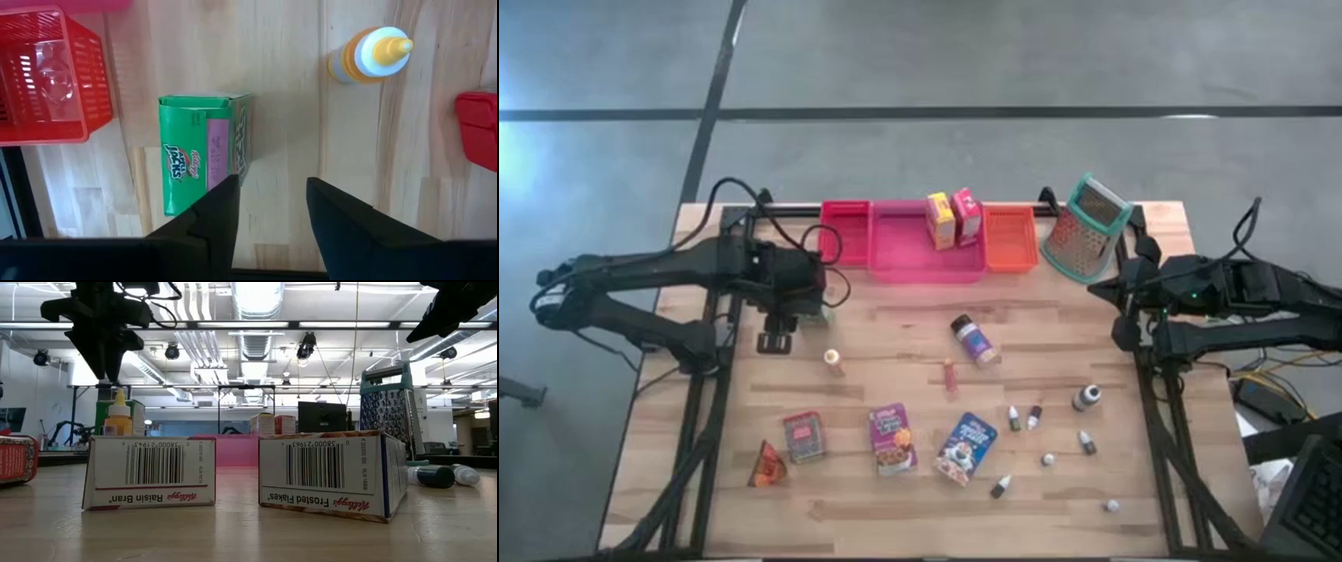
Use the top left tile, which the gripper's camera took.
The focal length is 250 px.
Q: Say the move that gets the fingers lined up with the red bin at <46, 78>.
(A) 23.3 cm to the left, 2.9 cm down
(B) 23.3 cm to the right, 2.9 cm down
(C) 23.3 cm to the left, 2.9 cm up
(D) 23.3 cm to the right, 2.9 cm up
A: C
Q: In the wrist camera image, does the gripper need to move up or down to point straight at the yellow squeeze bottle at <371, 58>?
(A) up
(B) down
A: A
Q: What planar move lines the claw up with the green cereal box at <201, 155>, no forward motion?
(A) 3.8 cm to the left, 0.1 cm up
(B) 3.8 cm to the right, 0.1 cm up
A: A
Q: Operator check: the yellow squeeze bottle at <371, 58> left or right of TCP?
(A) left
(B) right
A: B
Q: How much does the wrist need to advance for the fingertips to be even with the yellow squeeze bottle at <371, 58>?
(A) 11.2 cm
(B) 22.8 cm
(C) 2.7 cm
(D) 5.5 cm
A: D
